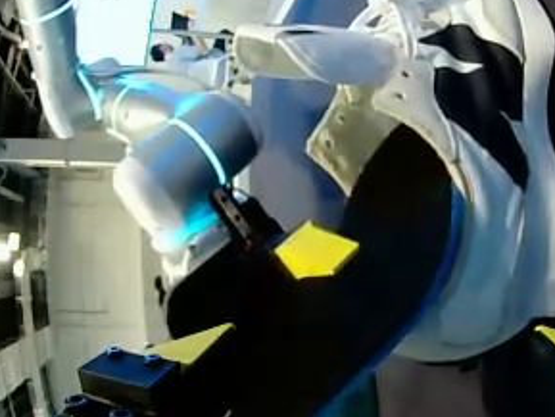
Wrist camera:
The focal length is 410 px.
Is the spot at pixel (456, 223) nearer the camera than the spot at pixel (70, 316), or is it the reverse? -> the spot at pixel (456, 223)
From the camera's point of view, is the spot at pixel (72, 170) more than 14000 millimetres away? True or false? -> false
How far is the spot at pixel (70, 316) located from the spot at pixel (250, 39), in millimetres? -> 8295 millimetres
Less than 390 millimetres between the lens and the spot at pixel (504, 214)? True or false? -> true
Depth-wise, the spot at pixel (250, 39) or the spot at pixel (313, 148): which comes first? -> the spot at pixel (250, 39)
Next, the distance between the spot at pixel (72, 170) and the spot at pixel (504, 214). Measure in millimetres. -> 7901 millimetres
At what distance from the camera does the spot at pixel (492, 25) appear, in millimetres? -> 181 millimetres
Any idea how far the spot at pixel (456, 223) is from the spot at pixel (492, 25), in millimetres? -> 117 millimetres
